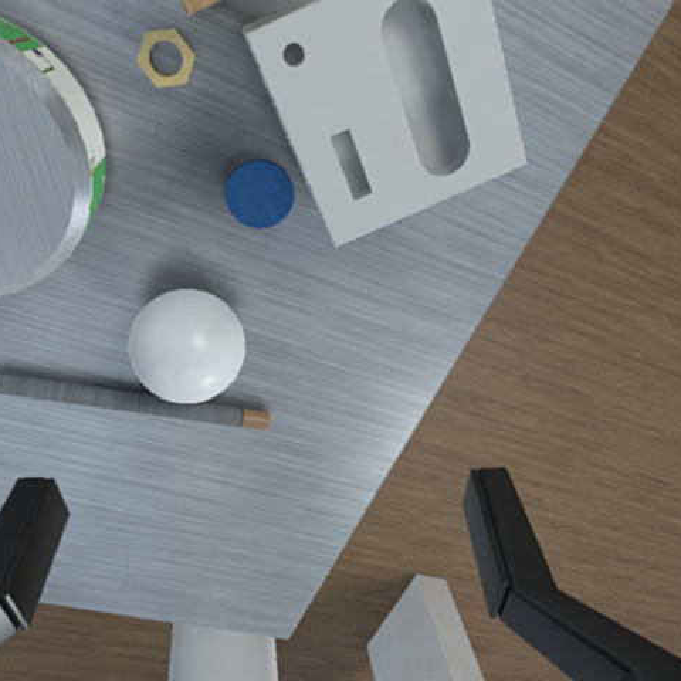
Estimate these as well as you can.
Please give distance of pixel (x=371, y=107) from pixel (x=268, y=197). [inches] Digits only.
2.6
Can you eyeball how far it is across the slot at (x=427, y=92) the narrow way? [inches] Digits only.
0.6
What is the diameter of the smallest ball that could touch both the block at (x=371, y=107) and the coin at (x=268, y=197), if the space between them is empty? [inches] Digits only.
0.2
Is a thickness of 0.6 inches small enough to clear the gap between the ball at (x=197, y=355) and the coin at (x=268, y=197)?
yes
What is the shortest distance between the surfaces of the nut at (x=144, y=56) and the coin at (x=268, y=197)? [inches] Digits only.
1.3
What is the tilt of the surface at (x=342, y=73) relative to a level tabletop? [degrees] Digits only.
0
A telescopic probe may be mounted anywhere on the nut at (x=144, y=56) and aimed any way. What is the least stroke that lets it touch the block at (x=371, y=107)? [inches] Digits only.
0.7
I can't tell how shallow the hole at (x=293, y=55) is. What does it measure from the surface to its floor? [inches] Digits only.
0.2
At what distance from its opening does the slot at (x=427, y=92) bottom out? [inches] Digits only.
0.4
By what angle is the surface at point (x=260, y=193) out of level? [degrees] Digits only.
0
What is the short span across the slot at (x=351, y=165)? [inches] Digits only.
0.2
